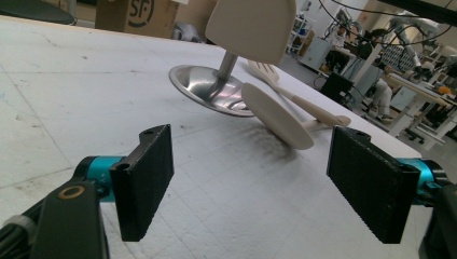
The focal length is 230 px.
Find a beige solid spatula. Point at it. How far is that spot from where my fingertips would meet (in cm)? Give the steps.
Where the fingertips would meet: pixel (248, 144), depth ≈ 11.4 cm
Beige solid spatula: pixel (279, 121), depth ≈ 22.9 cm
Ahead = object depth - fingertip depth = 22.9 - 11.4 = 11.5 cm
Right of the fingertips ≈ 4.0 cm
Down from the fingertips ≈ -1.5 cm
Straight-line distance = √(ahead² + right² + down²) = √(11.5² + 4.0² + (-1.5)²) = 12.3 cm
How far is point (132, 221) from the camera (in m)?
0.069
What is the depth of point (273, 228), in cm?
17.5
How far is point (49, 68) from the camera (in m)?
0.230
